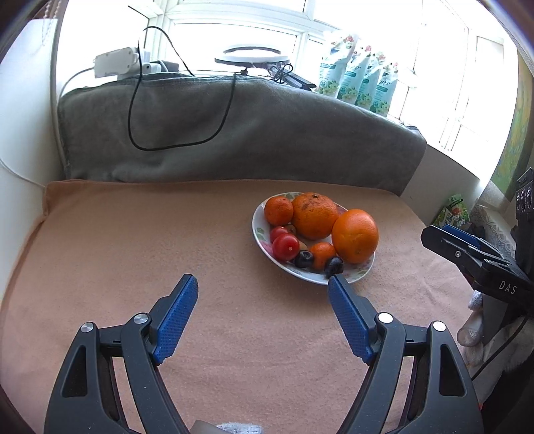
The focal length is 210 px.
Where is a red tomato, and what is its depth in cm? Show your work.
Pixel: (286, 246)
Endpoints: (272, 247), (299, 247)
Span in the image = 299 - 272 = 27 px
Actual span ≈ 3.0 cm
Distance = focal length × actual span / span in the image = 210 × 3.0 / 27 = 23.3 cm
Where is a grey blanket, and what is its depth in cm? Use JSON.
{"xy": [279, 131], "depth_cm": 31.1}
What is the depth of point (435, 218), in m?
0.636
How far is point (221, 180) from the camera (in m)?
0.357
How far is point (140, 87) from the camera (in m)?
0.214
